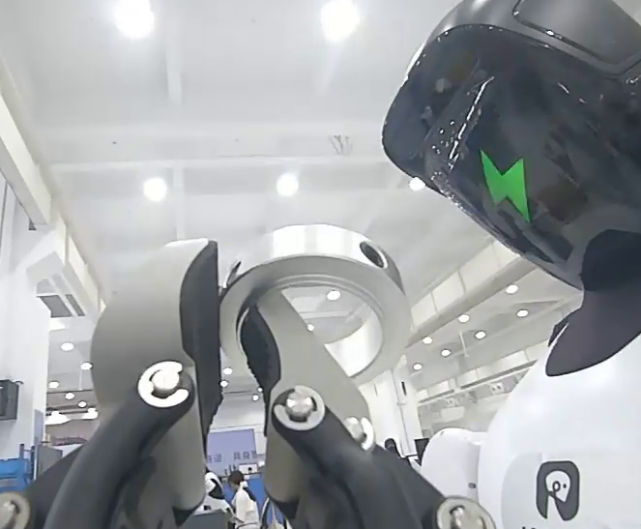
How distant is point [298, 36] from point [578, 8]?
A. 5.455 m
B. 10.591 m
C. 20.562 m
A
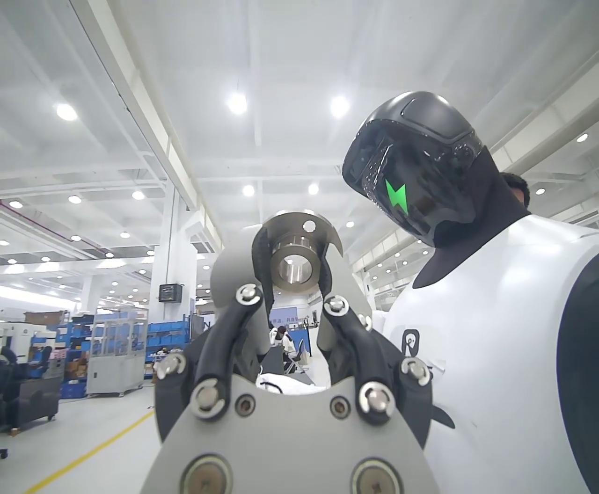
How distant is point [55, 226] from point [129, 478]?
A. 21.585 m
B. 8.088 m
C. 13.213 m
B
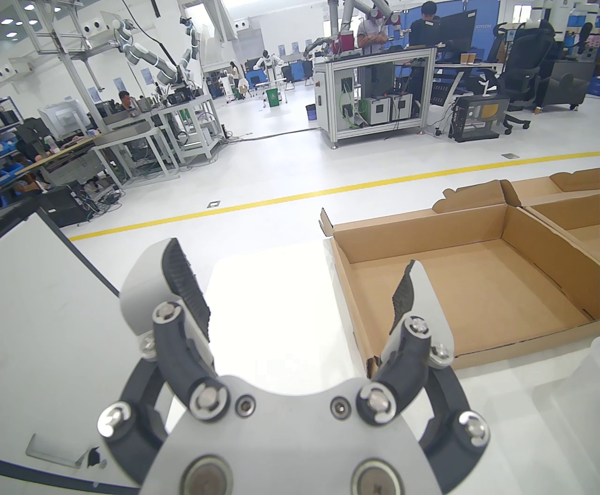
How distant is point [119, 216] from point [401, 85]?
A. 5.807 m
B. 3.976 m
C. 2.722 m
B
